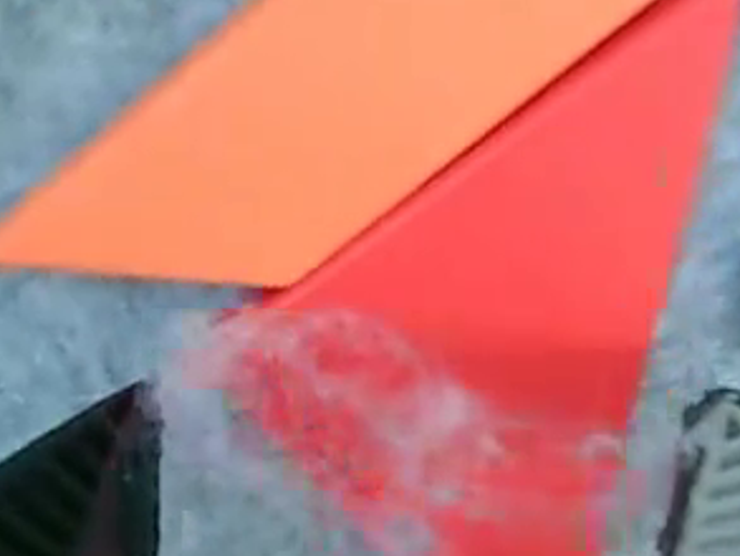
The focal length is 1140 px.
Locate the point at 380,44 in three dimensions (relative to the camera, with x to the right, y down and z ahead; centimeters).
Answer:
(0.1, -2.2, 11.0)

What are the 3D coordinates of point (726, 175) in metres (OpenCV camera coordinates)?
(0.038, -0.011, 0.129)

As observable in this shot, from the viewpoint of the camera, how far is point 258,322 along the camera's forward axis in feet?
0.39

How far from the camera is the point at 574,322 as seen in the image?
12.5 centimetres

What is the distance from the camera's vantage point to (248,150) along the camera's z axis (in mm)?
113

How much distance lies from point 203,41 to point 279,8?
13 mm

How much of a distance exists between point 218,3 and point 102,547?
56mm

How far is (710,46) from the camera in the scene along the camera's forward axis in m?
0.11

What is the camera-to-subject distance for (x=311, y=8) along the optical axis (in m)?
0.11

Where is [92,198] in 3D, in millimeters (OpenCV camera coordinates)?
(-28, -8, 114)

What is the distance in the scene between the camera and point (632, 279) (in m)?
0.12

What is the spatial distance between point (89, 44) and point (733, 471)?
75 millimetres

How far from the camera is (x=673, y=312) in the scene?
0.14 meters

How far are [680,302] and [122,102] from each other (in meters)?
0.07

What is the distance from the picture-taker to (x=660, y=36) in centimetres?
11.2

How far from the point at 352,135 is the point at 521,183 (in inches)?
0.70

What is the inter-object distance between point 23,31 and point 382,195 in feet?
0.14

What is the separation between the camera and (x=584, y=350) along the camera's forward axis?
126mm
